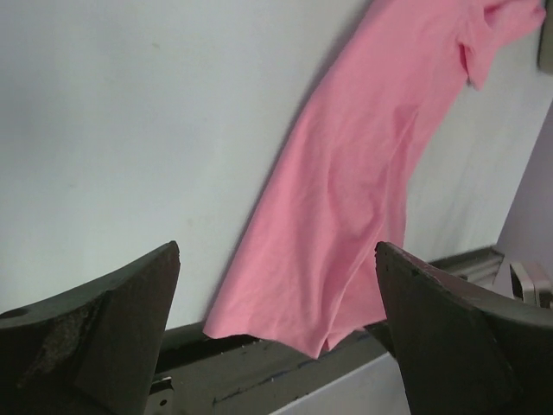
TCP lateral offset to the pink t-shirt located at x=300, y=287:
2 cm to the right
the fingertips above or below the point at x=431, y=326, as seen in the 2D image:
above
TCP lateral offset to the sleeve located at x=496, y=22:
27 cm to the right
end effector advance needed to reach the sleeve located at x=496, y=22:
36 cm
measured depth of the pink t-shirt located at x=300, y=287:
33 cm
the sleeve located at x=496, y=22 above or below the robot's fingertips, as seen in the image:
above
